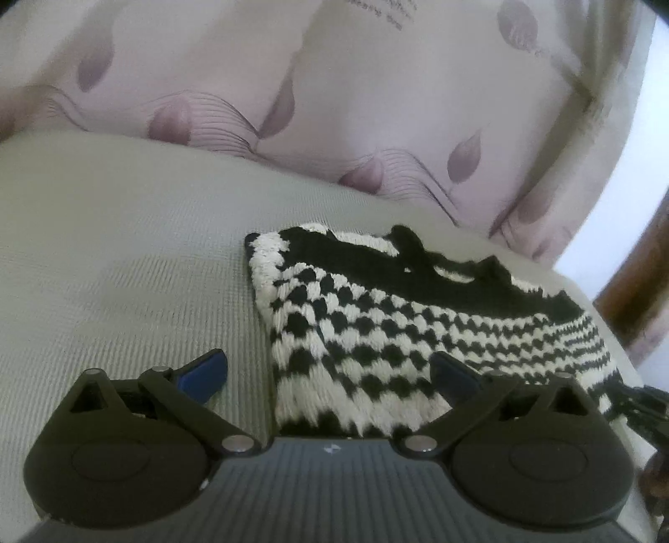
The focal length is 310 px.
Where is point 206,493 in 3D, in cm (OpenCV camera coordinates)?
(-2.3, 3.9, 4.3)

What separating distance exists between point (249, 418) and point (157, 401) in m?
0.074

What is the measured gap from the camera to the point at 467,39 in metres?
0.278

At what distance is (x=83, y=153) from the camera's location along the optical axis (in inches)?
9.72

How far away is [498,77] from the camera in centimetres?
31.8

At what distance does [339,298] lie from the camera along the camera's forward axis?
0.189 metres

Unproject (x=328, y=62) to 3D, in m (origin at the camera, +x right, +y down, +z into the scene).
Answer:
(-0.004, -0.225, 0.273)

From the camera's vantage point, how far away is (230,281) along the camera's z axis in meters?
0.203

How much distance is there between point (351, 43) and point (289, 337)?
0.975 ft

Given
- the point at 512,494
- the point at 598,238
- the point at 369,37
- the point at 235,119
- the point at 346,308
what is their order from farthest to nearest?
the point at 598,238 → the point at 235,119 → the point at 369,37 → the point at 346,308 → the point at 512,494

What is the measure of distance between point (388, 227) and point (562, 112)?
369 mm

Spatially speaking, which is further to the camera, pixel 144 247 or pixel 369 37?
pixel 369 37

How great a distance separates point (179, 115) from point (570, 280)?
34.83 inches

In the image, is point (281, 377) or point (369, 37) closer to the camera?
point (281, 377)

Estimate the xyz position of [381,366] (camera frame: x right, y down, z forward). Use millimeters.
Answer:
(26, 47, 158)

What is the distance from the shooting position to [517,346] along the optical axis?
0.229 meters

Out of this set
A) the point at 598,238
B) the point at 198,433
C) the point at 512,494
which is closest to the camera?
the point at 512,494

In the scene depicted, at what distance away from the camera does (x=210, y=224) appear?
239 mm

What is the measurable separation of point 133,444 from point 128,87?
0.400 m

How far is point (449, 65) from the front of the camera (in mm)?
304

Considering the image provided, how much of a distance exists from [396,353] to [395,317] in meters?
0.029

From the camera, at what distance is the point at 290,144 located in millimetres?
344

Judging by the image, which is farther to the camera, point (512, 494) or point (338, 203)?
point (338, 203)
